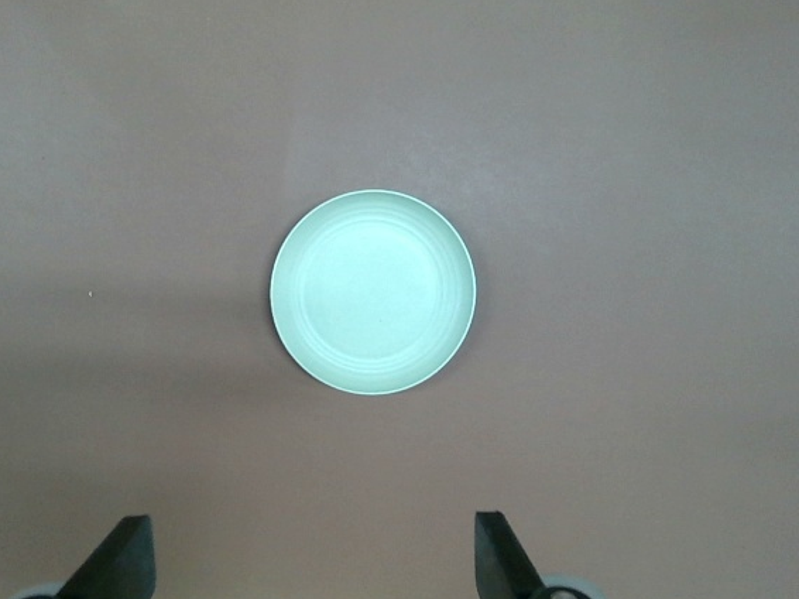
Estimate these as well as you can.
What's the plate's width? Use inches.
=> 9 in
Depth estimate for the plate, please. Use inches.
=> 24 in
